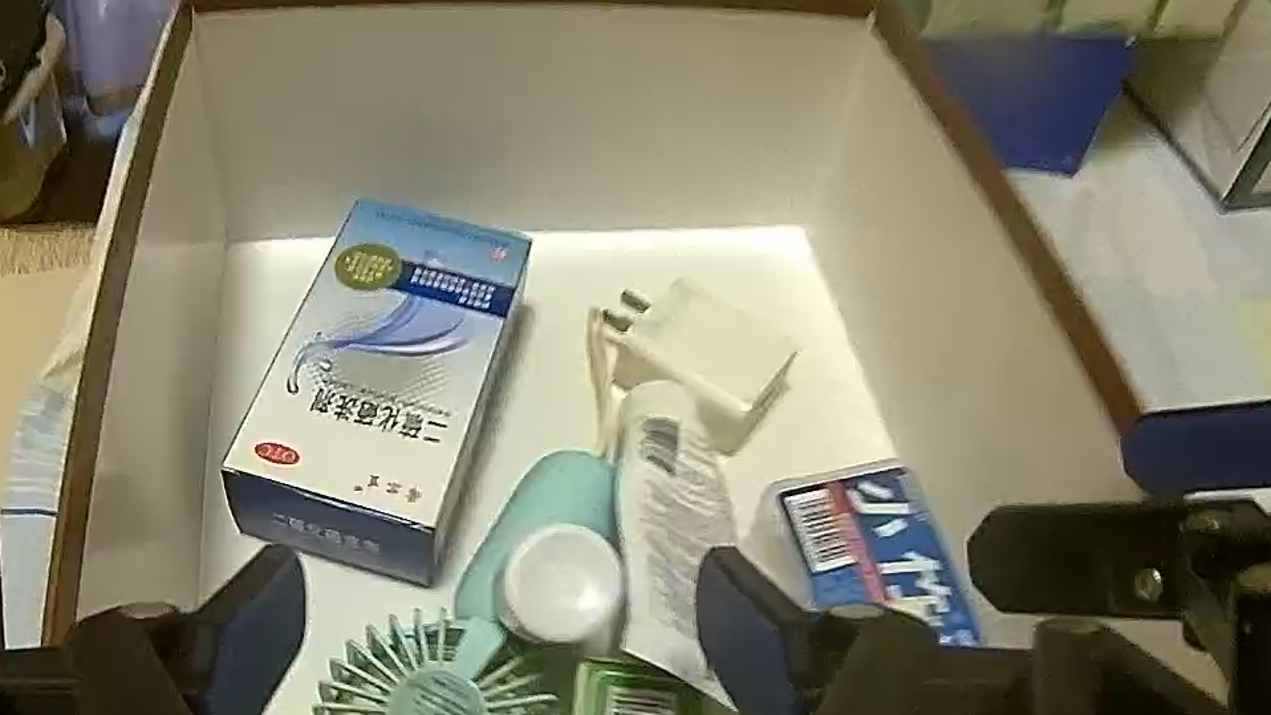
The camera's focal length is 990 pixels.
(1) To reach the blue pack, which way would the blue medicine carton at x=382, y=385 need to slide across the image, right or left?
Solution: Right
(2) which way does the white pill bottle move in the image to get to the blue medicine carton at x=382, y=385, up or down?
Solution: Up
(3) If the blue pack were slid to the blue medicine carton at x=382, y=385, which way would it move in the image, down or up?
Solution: Up
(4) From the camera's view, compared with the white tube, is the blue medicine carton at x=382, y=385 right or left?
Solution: Left
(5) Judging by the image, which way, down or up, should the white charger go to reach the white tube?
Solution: Down
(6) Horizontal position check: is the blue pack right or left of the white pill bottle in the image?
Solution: Right
